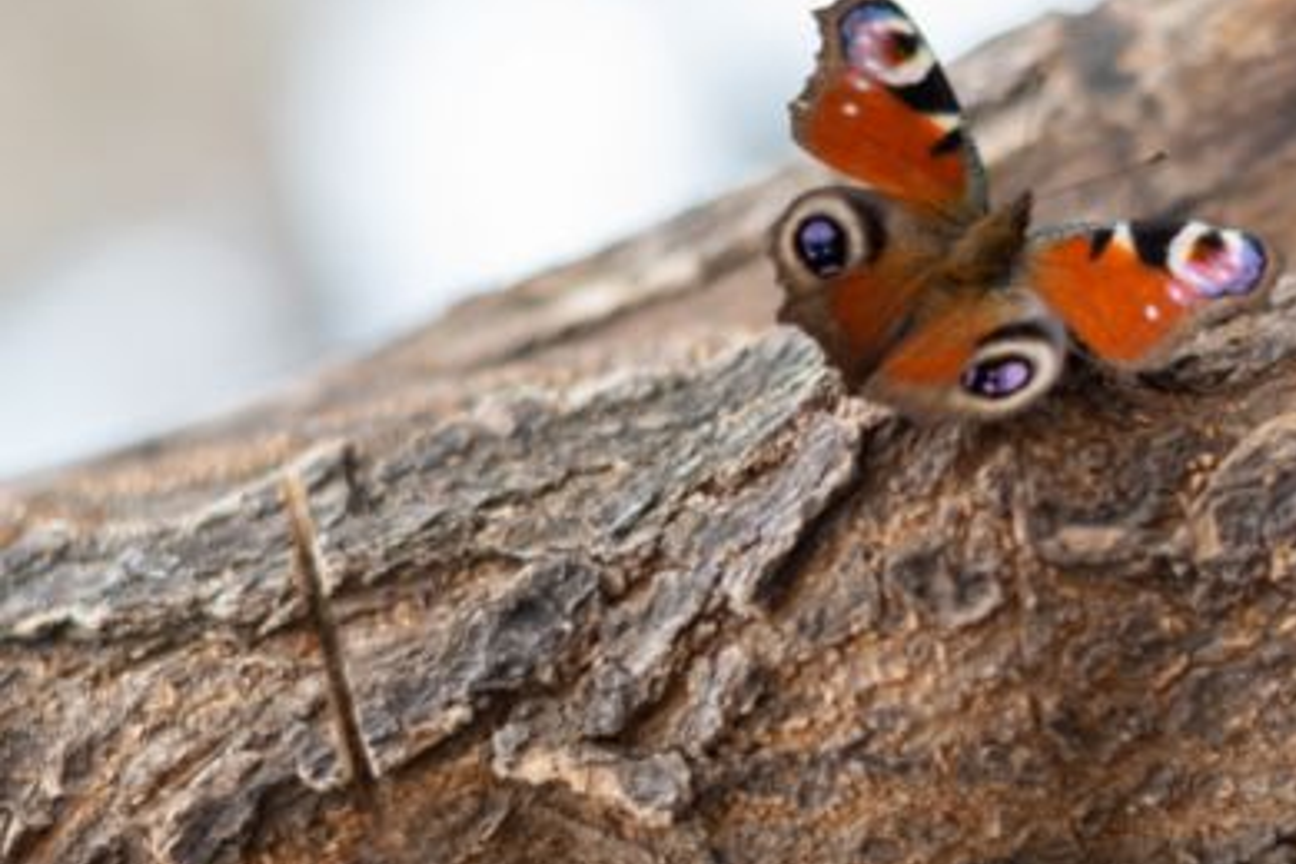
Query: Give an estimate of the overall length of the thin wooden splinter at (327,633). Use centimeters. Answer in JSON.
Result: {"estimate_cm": 3.8}
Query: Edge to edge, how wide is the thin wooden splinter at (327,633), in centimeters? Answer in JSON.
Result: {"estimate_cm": 0.2}
